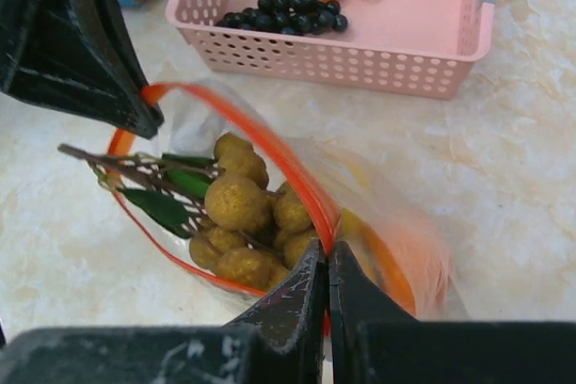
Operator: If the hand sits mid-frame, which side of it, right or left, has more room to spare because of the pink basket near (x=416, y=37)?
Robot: Left.
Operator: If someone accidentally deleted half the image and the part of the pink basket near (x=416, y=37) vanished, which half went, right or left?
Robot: Right.
